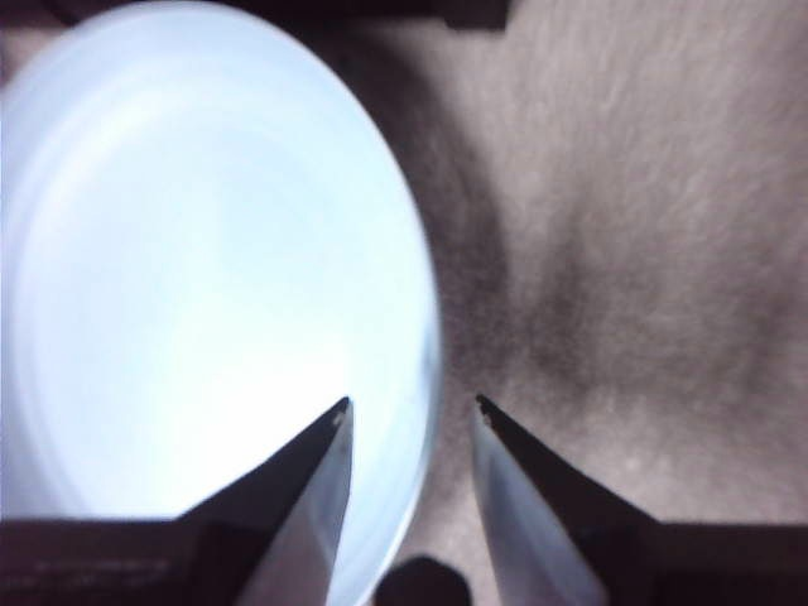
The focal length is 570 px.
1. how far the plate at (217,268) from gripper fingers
0.098 m
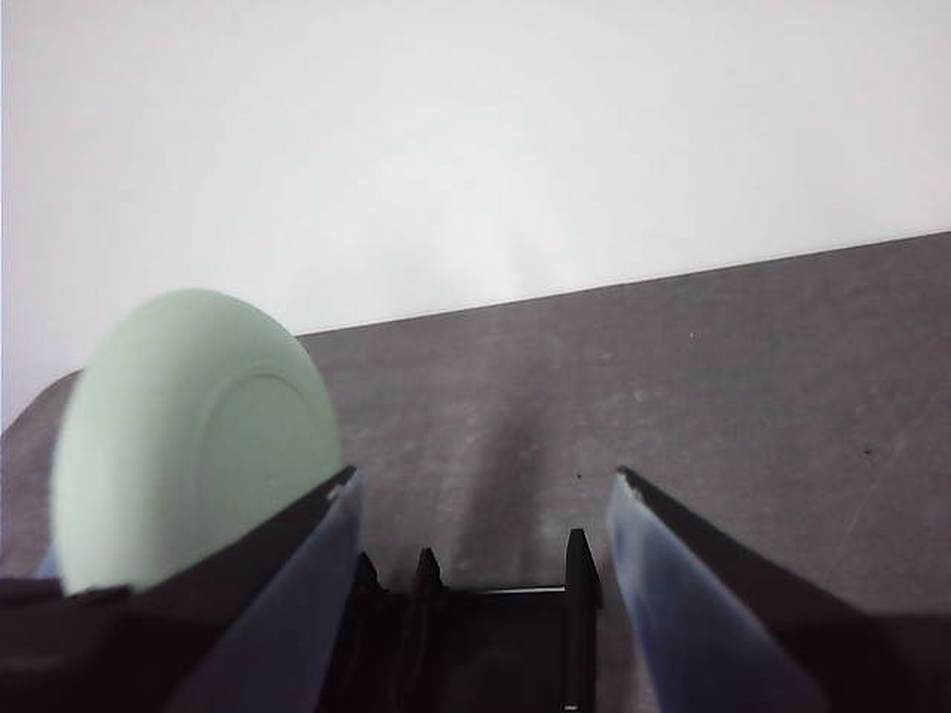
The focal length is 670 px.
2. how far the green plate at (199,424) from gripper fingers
0.206 m
